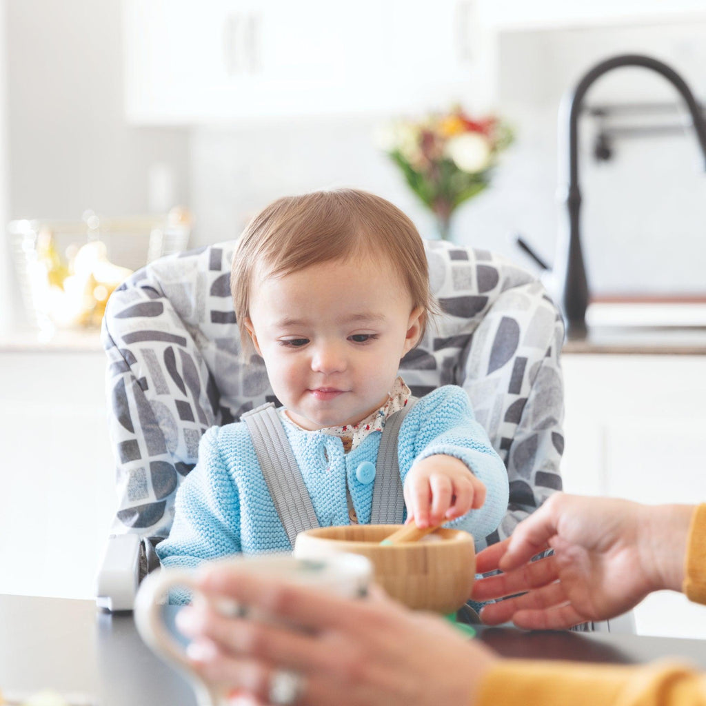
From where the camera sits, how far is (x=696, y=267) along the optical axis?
157 inches

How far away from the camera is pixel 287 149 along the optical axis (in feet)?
14.3

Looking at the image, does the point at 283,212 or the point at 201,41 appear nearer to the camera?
the point at 283,212

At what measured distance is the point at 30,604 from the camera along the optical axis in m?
0.96

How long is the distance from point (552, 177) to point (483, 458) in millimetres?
3254

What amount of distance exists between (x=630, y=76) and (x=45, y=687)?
3726mm

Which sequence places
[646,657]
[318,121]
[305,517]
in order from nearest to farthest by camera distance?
[646,657]
[305,517]
[318,121]

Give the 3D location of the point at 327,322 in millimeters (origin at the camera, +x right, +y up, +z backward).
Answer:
(-29, 34, -1109)

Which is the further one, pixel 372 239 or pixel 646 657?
pixel 372 239

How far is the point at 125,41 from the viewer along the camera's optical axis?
12.9 feet

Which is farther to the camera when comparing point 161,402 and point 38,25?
point 38,25

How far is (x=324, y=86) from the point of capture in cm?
373

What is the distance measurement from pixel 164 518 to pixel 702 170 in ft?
4.77

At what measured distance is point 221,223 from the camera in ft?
14.7

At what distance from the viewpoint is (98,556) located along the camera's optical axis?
2.44 m

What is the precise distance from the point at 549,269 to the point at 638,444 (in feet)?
1.68

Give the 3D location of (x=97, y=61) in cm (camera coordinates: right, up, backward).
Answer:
(-96, 110, -380)

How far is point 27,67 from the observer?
340 cm

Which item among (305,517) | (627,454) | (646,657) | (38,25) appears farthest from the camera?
(38,25)

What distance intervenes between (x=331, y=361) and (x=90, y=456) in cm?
149

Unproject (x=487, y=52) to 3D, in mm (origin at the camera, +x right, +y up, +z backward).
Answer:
(473, 1059, -3549)

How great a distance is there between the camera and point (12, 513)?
100 inches

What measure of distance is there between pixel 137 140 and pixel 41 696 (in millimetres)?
3667
